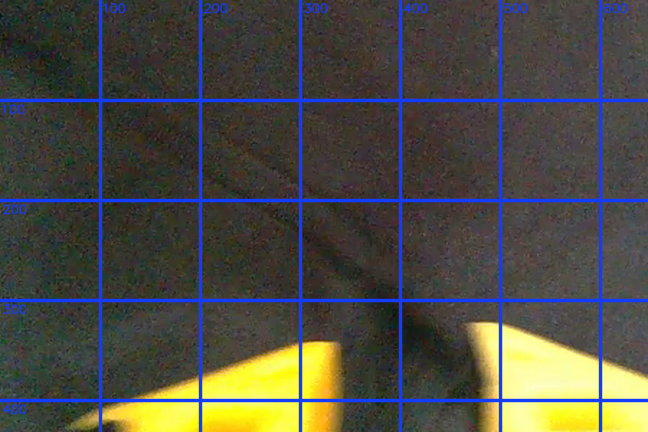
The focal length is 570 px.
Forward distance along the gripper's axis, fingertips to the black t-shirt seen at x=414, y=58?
Approximately 4.3 centimeters.
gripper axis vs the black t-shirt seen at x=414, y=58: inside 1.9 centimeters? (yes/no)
no
